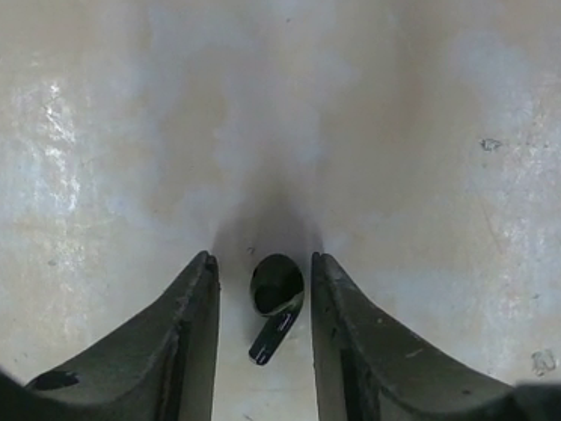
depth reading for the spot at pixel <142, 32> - 14 cm.
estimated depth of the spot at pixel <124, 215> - 15 cm.
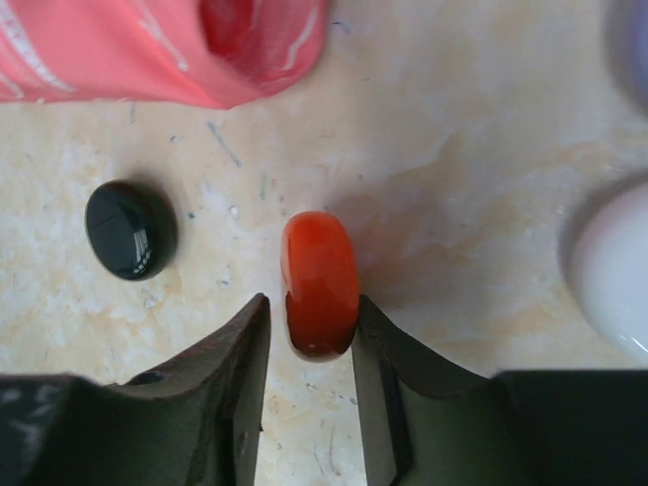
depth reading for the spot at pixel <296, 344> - 12 cm.
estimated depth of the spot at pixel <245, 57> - 13 cm.
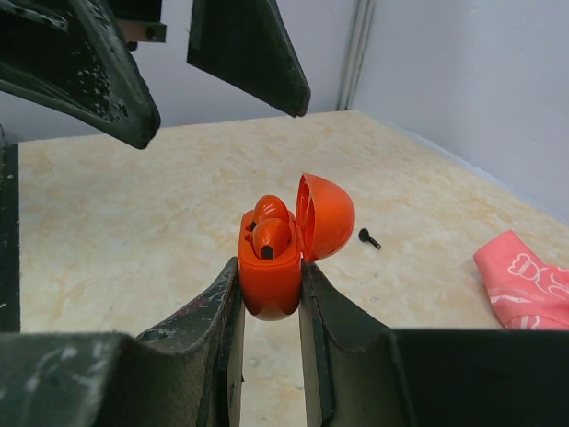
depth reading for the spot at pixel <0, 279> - 35 cm.
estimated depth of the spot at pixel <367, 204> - 53 cm.
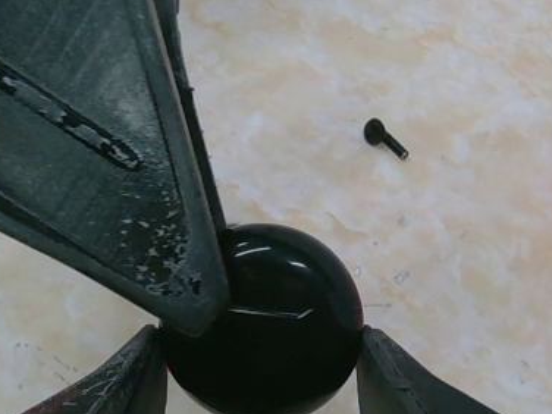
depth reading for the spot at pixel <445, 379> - 28 cm.
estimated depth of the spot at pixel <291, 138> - 37 cm.
